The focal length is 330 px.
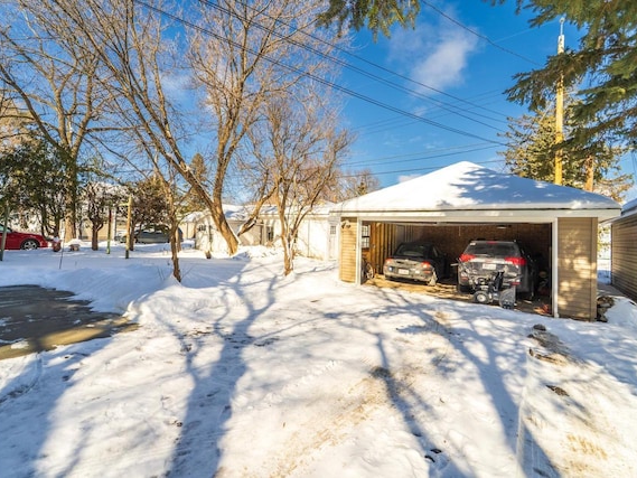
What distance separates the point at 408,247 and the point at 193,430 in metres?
9.84

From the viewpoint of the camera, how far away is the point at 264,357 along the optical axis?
423 centimetres

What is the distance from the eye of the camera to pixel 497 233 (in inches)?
575

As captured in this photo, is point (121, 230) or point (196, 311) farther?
point (121, 230)

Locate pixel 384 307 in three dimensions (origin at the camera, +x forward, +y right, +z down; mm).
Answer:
(7551, 1506, 1573)

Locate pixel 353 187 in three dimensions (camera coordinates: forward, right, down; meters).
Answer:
(31.76, 3.31, -5.01)

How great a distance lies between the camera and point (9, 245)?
1523 centimetres

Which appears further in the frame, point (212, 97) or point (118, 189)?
point (118, 189)

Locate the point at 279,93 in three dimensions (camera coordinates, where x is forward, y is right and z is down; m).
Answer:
(13.85, -1.70, -6.23)

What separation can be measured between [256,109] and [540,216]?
38.4 feet

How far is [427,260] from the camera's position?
1078 cm

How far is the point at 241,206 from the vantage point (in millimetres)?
28540

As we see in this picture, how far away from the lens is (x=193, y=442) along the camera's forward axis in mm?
2482

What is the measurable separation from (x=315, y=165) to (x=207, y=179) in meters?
5.62

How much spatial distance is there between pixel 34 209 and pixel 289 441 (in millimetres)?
20084

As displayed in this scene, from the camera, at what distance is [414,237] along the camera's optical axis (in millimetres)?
15613

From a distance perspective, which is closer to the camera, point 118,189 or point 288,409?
point 288,409

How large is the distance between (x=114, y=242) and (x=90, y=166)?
1701 centimetres

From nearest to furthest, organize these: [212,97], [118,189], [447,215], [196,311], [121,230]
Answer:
[196,311] < [447,215] < [212,97] < [118,189] < [121,230]

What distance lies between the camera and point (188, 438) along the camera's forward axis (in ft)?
8.30

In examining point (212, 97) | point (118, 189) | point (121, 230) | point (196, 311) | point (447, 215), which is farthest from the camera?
point (121, 230)

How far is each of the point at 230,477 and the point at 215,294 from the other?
5.63m

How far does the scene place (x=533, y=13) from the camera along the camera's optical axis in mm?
5830
